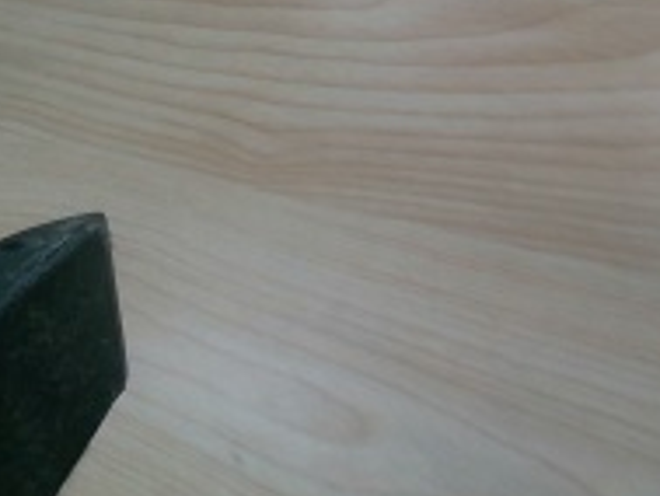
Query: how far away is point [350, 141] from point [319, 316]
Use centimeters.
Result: 5.2 centimeters
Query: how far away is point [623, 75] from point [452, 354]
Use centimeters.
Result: 8.7 centimeters
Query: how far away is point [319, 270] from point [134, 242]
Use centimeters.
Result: 4.9 centimeters
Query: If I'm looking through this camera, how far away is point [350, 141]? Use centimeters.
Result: 18.9 centimeters
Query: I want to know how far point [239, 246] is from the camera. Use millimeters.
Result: 176 millimeters
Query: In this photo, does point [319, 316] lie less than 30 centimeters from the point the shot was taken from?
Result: yes
